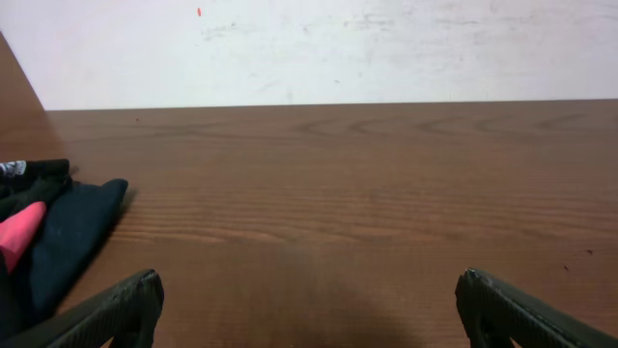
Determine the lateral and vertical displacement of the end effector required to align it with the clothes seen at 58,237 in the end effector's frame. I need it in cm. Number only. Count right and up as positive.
[-24.1, -11.2]
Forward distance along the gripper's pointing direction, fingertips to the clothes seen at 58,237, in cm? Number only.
16.8
